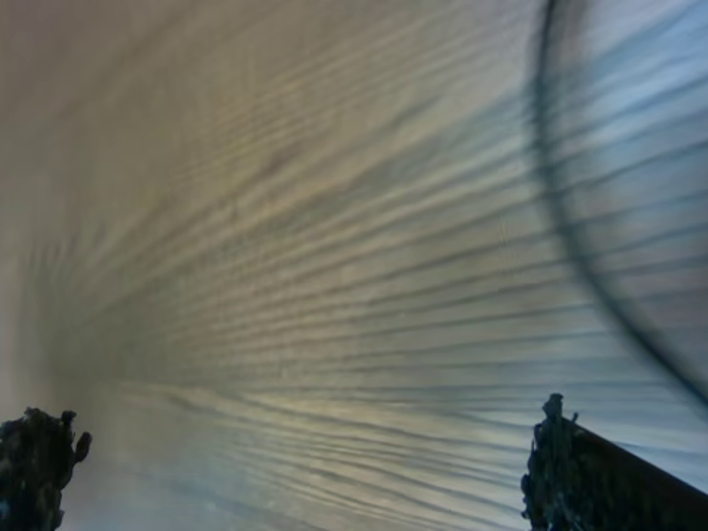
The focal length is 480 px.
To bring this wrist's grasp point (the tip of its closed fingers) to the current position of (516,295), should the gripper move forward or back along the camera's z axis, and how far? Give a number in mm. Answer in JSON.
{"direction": "forward", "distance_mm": 78}

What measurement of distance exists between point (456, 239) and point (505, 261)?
0.062 feet

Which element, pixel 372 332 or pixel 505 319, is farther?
pixel 372 332

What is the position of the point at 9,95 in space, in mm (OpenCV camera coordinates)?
(-291, -145, 374)

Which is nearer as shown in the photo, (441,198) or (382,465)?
(441,198)

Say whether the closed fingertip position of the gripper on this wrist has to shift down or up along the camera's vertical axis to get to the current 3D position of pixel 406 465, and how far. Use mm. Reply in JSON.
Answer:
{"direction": "down", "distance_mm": 54}

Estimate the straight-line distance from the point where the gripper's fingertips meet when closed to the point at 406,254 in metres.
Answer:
0.11

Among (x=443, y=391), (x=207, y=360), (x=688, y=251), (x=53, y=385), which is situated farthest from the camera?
(x=53, y=385)

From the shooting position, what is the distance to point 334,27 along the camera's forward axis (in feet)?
0.63

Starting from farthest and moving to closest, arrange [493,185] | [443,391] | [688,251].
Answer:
[443,391], [493,185], [688,251]

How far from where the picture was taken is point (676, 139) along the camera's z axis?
0.14 meters

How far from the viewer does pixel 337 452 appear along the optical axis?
23.6 centimetres

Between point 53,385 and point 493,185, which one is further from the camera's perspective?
point 53,385

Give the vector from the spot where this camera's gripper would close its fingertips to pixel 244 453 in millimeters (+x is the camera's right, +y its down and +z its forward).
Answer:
(-56, 77, 185)

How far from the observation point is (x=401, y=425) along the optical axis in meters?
0.21

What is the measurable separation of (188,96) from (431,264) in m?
0.16

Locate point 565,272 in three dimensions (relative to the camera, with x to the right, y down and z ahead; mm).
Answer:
(68, 2, 162)

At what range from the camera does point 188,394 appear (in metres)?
0.30

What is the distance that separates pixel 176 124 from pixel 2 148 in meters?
0.27

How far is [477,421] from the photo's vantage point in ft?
0.62

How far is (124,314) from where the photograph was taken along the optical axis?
33.0 cm

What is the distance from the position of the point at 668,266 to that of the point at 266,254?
162mm

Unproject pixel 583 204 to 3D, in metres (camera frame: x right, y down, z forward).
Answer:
(0.071, -0.019, 0.156)

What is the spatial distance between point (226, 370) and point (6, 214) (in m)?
0.32

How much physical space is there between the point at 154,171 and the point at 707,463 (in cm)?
28.2

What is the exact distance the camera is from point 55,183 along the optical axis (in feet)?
1.16

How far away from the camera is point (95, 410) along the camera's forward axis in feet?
1.28
